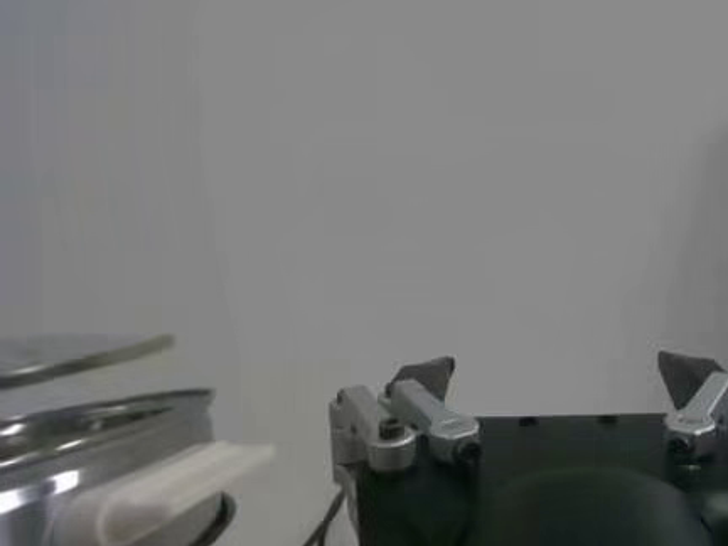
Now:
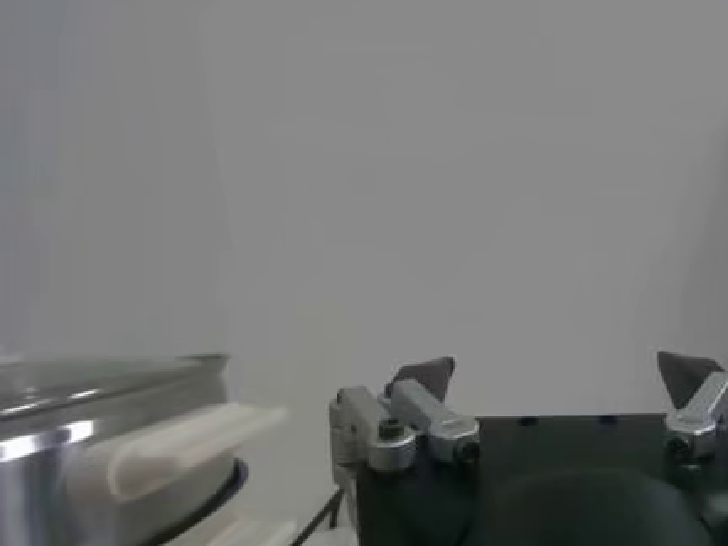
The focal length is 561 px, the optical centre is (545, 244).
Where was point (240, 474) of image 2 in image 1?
[227, 509]
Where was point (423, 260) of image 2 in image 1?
[408, 283]
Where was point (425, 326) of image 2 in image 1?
[410, 348]
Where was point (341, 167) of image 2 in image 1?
[324, 192]
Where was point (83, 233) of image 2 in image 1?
[63, 263]
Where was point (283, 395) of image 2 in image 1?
[269, 421]
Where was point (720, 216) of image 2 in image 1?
[700, 234]
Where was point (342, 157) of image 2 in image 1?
[326, 182]
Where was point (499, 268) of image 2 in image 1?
[483, 290]
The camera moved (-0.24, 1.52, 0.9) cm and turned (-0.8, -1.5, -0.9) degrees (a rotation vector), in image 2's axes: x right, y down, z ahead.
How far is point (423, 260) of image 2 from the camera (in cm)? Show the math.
Match in image 1: (408, 283)
Lens distortion: small
Corrected for the turn = (408, 283) rotated by (0.8, 1.5, 0.9) degrees = (423, 273)
Parallax in y = 273 - 260 = 13 px
Pixels from centre = 273 - 244 = 29 px
Depth = (focal length * move down - pixels from centre * move ahead) / parallax = (561 * 1.52 - 29 * 0.9) / 13 = (852.72 - 26.1) / 13 = 826.62 / 13 = 63.6 cm
